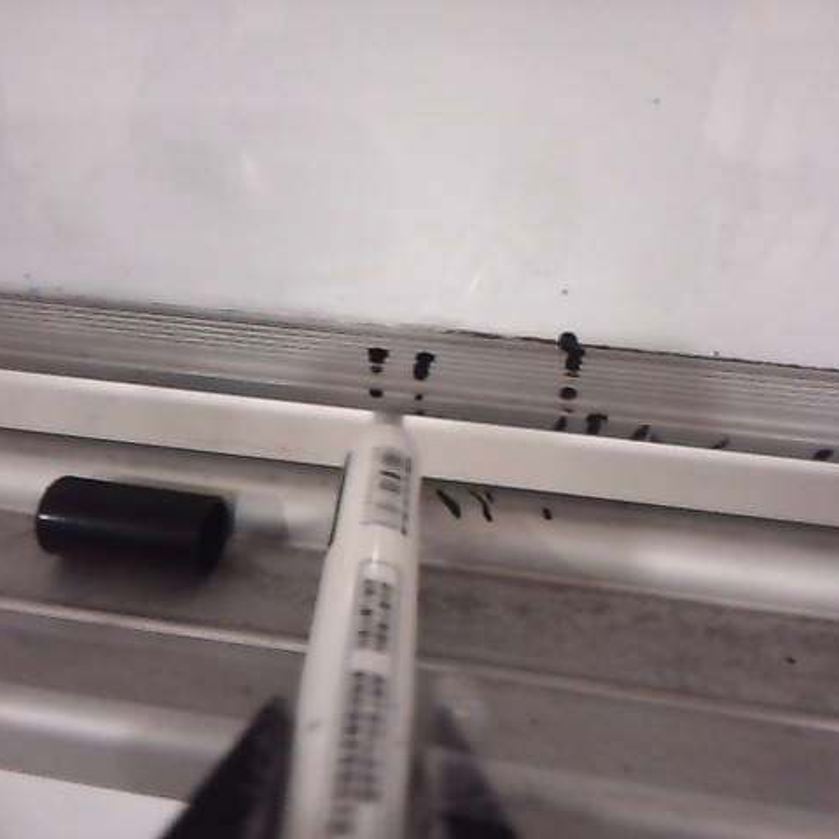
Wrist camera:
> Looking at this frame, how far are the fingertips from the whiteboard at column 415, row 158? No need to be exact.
~9 cm
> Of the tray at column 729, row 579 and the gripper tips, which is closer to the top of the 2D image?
The tray at column 729, row 579
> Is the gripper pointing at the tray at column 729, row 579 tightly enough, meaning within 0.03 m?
No
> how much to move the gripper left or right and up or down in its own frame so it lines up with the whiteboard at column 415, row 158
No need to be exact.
Right 1 cm, up 7 cm
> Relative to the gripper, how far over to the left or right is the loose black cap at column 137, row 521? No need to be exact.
Left 4 cm
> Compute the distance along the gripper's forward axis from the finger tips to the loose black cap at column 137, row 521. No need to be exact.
~4 cm
